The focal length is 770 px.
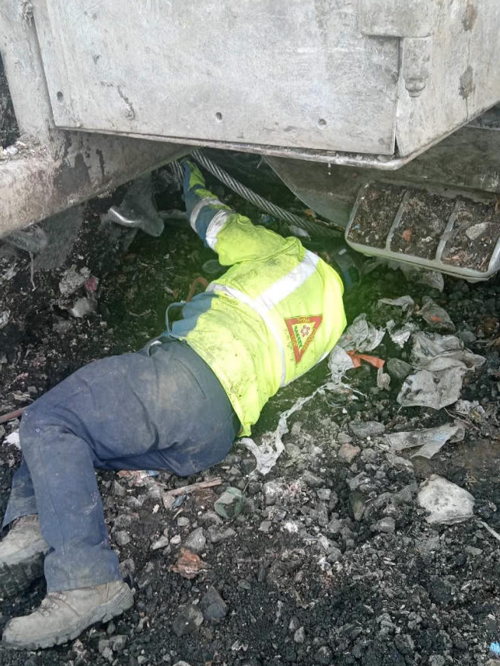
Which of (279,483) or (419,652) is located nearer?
(419,652)

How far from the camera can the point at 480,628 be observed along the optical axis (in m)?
2.39

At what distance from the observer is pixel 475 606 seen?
2.46m

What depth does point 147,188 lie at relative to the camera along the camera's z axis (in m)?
3.93

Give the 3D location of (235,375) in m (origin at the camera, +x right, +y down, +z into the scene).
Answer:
(-0.06, 0.16, 2.90)

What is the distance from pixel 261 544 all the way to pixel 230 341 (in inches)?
29.9

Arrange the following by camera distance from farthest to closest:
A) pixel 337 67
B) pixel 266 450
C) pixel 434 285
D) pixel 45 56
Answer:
pixel 434 285 > pixel 266 450 > pixel 45 56 > pixel 337 67

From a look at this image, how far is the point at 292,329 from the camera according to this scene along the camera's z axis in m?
3.04

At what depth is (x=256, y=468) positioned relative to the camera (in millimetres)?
3082

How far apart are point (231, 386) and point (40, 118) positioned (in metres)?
1.21

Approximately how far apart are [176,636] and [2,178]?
167 centimetres

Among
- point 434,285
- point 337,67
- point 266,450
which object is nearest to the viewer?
point 337,67

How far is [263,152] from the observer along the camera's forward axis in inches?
92.1

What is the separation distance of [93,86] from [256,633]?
1.88 m

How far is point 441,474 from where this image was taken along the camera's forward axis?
2982mm

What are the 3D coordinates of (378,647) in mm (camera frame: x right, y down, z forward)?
(391, 958, 2335)

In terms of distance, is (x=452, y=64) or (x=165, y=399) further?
(x=165, y=399)

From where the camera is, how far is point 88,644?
2.44 m

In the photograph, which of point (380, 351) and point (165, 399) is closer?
point (165, 399)

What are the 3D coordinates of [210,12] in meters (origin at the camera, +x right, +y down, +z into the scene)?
(-0.11, -0.90, 2.19)

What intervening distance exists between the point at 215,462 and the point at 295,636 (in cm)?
80

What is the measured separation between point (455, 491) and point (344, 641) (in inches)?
30.6

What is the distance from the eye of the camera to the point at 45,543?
2597 millimetres
